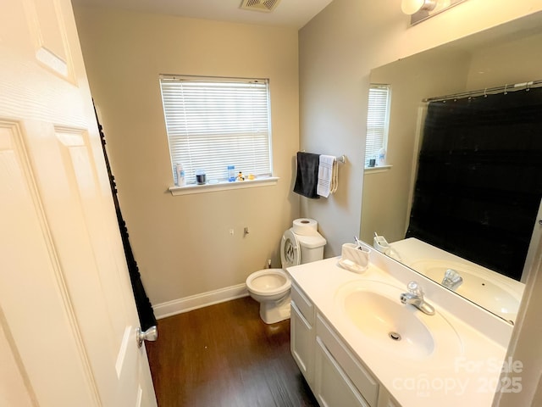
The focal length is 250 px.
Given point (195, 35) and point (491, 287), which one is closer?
point (491, 287)

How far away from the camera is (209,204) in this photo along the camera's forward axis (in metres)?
2.20

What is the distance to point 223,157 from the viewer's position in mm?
2219

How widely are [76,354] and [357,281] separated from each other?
1.26 meters

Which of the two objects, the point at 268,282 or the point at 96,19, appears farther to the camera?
the point at 268,282

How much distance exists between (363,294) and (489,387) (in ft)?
1.89

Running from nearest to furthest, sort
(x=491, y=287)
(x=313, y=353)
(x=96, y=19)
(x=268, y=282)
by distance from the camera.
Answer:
(x=491, y=287), (x=313, y=353), (x=96, y=19), (x=268, y=282)

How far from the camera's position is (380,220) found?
1549 millimetres

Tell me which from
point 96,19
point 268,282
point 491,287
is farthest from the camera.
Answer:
point 268,282

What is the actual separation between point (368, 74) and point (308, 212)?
128cm

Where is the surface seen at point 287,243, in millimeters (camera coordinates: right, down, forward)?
(158, 384, 2340)

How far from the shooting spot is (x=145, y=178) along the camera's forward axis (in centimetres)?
196

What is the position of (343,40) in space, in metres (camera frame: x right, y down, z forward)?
(0.48, -1.08, 1.63)

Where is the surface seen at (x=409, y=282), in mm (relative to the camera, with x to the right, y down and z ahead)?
(742, 424, 1312)

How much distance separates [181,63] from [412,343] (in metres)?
2.28

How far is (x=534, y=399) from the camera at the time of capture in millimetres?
357

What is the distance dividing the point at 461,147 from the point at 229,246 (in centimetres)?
191

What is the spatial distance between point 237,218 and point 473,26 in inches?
76.9

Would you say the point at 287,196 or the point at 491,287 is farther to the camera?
the point at 287,196

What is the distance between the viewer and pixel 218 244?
2324 mm

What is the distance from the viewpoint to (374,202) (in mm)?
1575

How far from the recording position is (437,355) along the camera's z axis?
916 millimetres

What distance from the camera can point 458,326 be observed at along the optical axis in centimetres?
105
